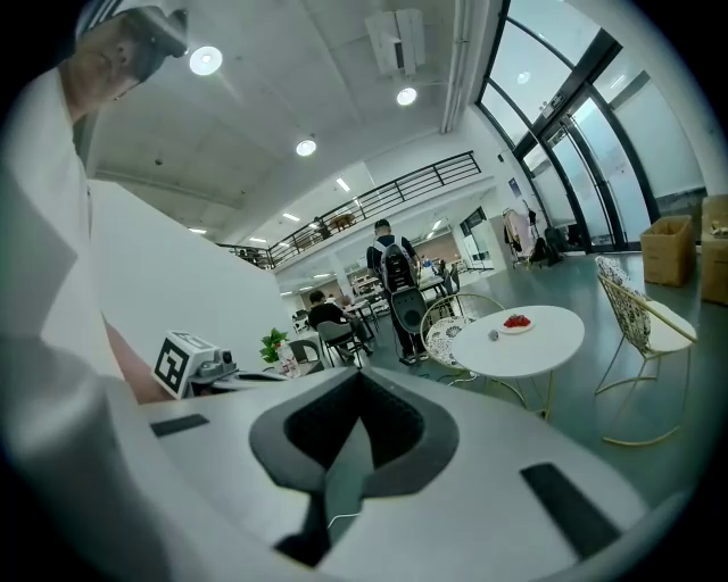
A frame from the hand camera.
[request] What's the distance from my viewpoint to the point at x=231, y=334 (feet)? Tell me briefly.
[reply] Approximately 6.9 feet.
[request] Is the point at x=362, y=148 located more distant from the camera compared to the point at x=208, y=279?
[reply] Yep.
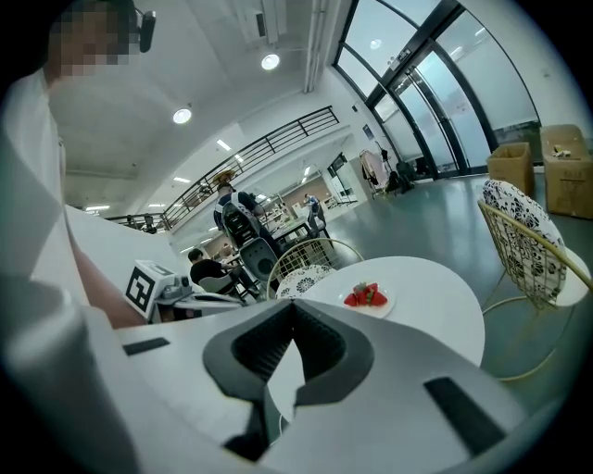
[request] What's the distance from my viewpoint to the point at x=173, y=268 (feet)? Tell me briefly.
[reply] Approximately 9.0 feet.
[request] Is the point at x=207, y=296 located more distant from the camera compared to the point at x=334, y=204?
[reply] Nope.
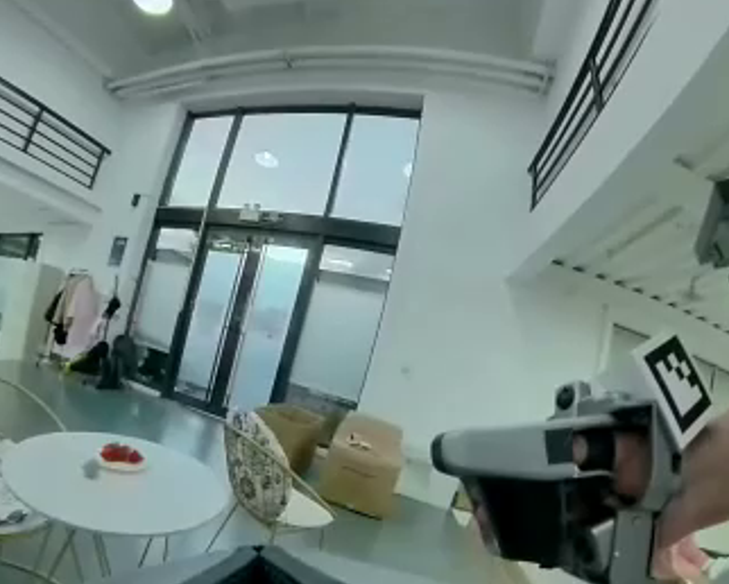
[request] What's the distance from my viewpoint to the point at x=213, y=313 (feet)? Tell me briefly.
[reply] Approximately 13.6 feet.
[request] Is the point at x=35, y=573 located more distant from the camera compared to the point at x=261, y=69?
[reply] Nope.
